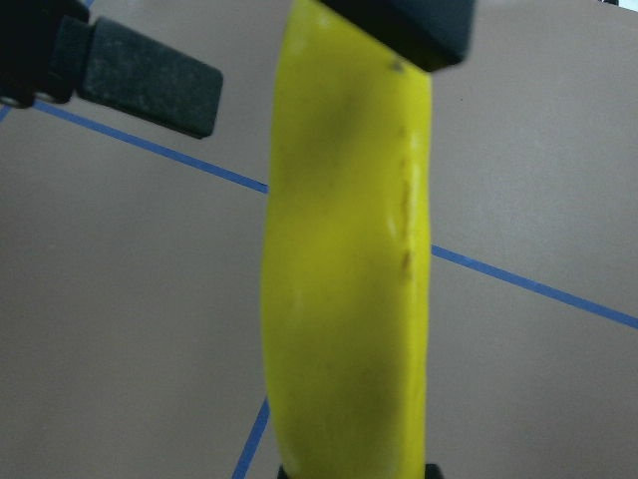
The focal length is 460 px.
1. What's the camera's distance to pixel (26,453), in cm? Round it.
39
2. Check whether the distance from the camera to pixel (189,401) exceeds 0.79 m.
no
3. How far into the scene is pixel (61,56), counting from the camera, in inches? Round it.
5
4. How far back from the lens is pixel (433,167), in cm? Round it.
49
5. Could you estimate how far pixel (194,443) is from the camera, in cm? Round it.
39
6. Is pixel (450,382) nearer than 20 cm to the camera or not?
no
